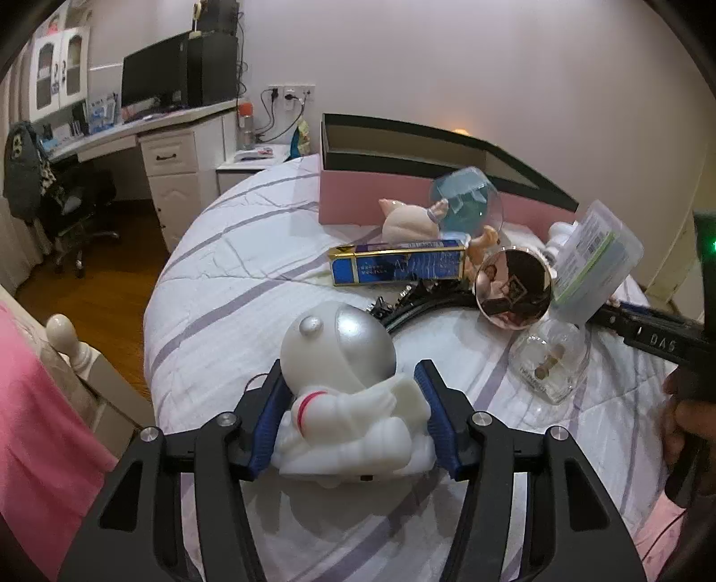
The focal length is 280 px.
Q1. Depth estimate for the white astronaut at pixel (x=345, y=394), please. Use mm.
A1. Roughly 82 mm.

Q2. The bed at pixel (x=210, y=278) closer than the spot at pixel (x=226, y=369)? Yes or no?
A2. No.

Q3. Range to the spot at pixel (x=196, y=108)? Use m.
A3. Roughly 0.843 m.

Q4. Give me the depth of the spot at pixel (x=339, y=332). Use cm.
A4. Roughly 9.3 cm.

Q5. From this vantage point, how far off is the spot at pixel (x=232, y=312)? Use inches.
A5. Roughly 5.4 in.

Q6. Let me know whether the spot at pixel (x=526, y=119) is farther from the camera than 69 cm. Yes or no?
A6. Yes.

